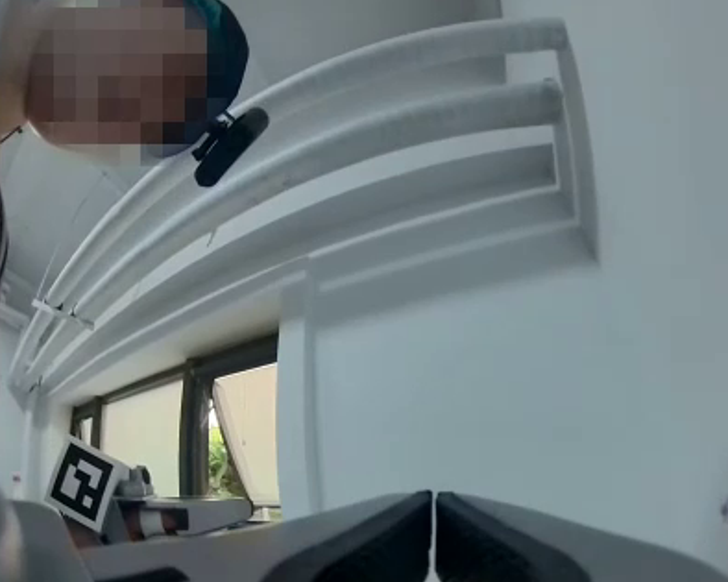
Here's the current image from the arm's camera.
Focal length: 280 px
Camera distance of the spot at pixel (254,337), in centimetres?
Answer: 137.5 centimetres
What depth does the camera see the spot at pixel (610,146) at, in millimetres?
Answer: 481 millimetres
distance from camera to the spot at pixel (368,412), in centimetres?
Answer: 72.6 centimetres
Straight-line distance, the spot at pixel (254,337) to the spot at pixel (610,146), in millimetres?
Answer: 1528 millimetres
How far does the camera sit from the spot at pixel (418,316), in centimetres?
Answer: 81.2 centimetres
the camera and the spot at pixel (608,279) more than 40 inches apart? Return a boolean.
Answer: False
